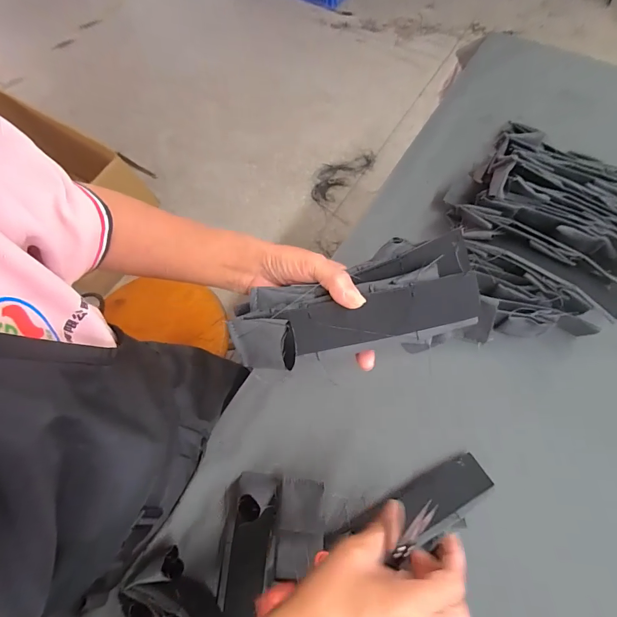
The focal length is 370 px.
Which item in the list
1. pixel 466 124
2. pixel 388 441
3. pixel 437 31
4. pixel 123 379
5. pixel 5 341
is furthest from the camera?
pixel 437 31

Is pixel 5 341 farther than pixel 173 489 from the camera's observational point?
No

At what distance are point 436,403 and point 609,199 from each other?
0.325 metres

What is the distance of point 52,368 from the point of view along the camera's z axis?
0.617ft

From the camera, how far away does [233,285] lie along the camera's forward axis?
1.081 feet

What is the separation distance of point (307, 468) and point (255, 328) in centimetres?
21.4

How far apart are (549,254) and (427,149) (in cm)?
25.2

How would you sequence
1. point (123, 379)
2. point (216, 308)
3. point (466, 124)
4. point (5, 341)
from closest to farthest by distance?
point (5, 341) → point (123, 379) → point (466, 124) → point (216, 308)

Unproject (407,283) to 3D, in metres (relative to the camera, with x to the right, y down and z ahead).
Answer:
(0.074, -0.019, 0.278)

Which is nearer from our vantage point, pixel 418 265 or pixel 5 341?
pixel 5 341

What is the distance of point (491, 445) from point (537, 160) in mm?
342

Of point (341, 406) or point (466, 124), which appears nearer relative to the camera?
point (341, 406)

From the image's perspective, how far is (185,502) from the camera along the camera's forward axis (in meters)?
0.409

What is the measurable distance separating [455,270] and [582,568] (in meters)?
0.367

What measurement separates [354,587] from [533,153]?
0.491 metres

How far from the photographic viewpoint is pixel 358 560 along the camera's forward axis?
242 millimetres

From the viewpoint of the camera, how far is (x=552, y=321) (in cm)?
42.8

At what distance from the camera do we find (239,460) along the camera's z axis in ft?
1.388

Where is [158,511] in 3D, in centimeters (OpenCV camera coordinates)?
(-14.1, 19.1, 34.8)

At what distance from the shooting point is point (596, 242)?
0.431 metres

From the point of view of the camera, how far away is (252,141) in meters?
1.905

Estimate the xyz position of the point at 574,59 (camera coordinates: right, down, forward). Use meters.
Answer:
(0.442, -0.415, 0.614)

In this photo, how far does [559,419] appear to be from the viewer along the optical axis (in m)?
0.448
